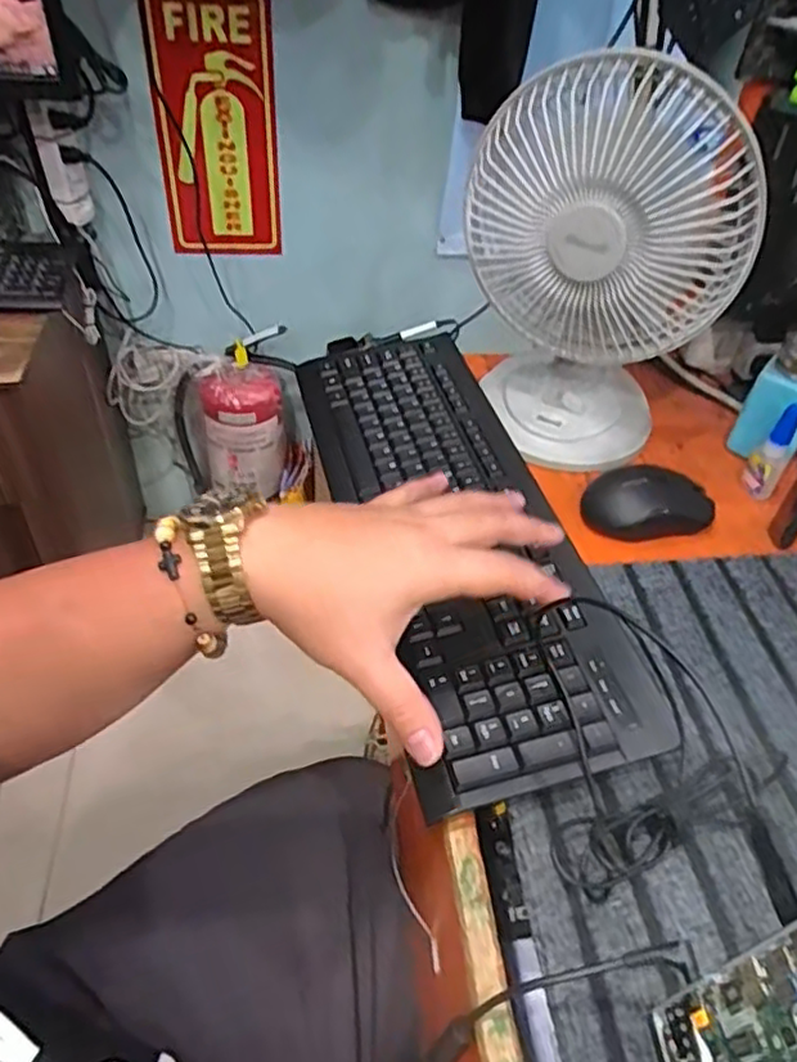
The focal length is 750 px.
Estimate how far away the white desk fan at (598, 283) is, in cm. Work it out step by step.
Edges: (614, 48), (614, 468)
Physical span ≈ 30.4 cm
Span in the image = 468 - 48 = 420 px
Distance from the camera = focal length × physical span / span in the image = 750 × 30.4 / 420 = 54.3 cm
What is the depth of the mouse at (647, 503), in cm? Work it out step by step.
Edges: (581, 517), (712, 501)
Physical span ≈ 9.9 cm
Span in the image = √((712 - 581)² + (517 - 501)²) = 132 px
Distance from the camera = focal length × physical span / span in the image = 750 × 9.9 / 132 = 56.2 cm
